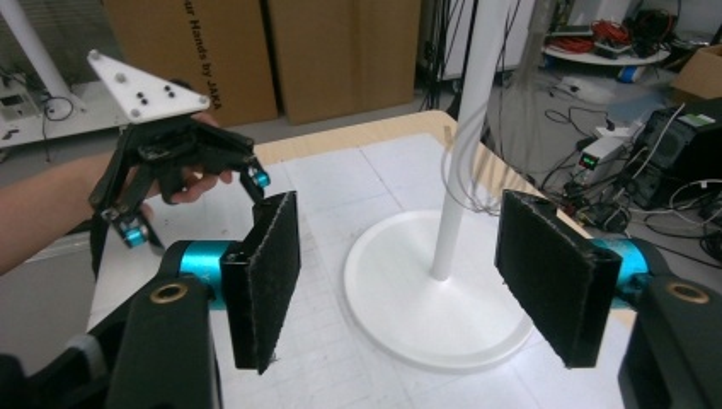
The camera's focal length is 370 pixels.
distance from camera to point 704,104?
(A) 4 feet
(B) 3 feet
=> A
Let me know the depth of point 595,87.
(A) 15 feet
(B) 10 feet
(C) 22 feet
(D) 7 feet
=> D
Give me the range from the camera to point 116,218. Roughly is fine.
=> 1 foot.
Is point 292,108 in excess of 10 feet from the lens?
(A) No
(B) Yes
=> A
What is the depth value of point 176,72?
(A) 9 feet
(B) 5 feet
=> B
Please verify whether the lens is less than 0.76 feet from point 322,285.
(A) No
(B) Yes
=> A
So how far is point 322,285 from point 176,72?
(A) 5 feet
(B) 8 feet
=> A
